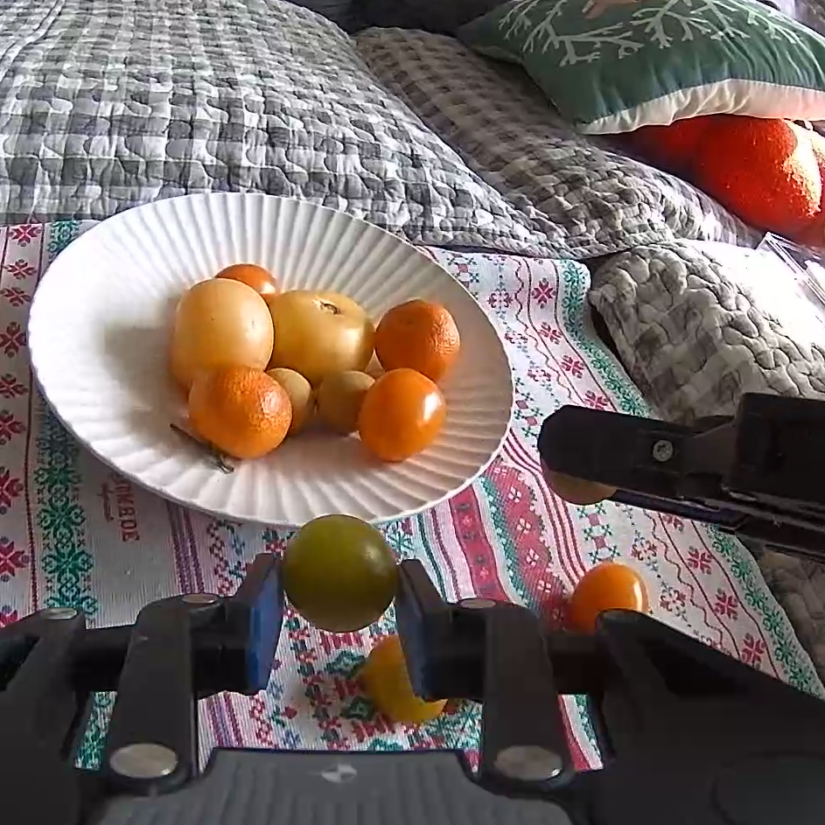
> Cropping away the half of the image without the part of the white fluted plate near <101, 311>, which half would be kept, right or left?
left
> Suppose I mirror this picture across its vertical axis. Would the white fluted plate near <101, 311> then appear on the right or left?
right
